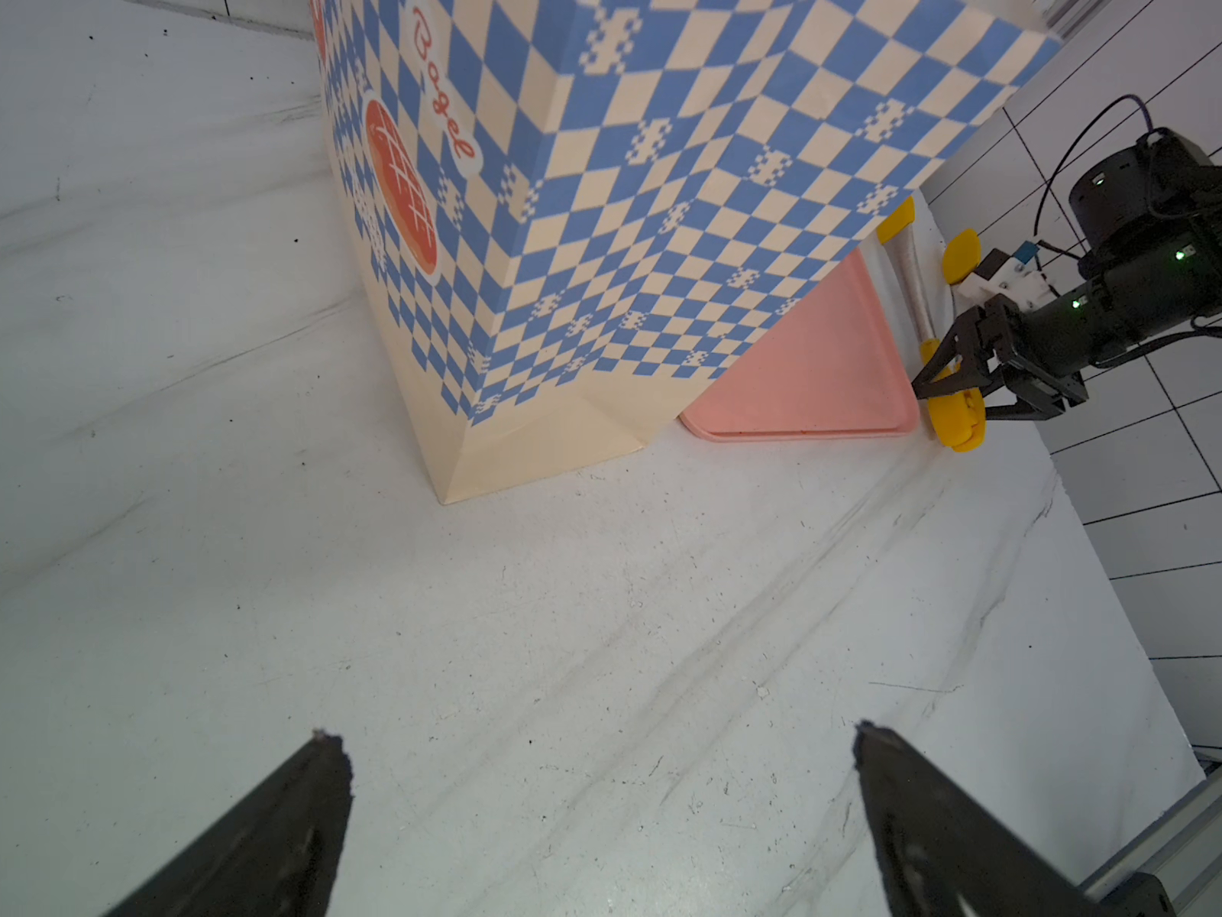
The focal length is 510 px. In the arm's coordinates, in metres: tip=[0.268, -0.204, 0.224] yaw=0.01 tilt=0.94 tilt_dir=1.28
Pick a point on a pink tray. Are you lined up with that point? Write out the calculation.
Pink tray: pixel (820, 380)
Spot straight below the gripper: (436, 719)
Gap right in the picture ≈ 0.312 m
Gap up in the picture ≈ 0.261 m
Picture right, in the arm's axes = (cos(yaw), sin(yaw)) = (cos(0.01), sin(0.01)) = (1.000, 0.010)
Picture up, in the arm's axes = (-sin(yaw), cos(yaw)) = (-0.010, 1.000)
Move = gap right × picture right + gap up × picture up = 0.312 × (1.000, 0.010) + 0.261 × (-0.010, 1.000) = (0.309, 0.264) m
Goal = tip + move = (0.268, -0.204) + (0.309, 0.264) = (0.577, 0.060) m
Distance to move = √(0.309² + 0.264²) = 0.406 m
Lined up (within 0.02 m)? 0.406 ≥ 0.02, so no
